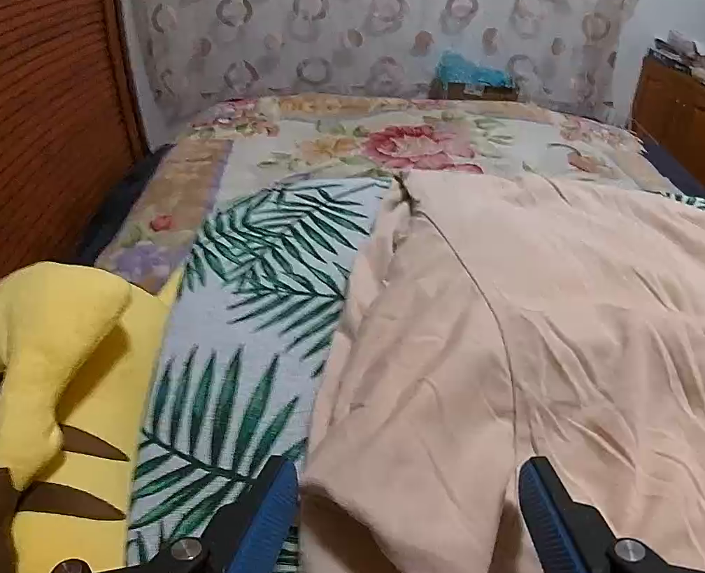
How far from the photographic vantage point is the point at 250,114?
1082mm

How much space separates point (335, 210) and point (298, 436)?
0.485 ft

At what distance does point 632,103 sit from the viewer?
1704mm

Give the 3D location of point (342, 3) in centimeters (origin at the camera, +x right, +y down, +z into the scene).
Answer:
(-8.2, -118.9, 152.8)

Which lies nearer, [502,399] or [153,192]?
[502,399]

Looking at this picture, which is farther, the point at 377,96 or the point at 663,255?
the point at 377,96

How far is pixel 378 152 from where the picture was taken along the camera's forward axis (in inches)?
36.56

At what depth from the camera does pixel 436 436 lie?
125mm

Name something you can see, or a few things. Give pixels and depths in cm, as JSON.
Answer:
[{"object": "bed", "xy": [250, 281], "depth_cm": 21.5}]

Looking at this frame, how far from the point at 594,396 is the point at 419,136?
95.2 centimetres

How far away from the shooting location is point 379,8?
154.6 centimetres

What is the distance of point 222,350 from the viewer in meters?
0.181

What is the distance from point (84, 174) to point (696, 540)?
1011 mm

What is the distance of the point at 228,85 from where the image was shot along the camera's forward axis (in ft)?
5.740

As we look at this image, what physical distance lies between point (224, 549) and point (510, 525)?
84 millimetres

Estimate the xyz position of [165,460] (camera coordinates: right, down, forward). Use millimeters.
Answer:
(-73, 62, 144)

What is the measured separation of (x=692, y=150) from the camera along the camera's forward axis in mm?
1342

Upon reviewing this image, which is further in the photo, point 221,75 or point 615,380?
point 221,75
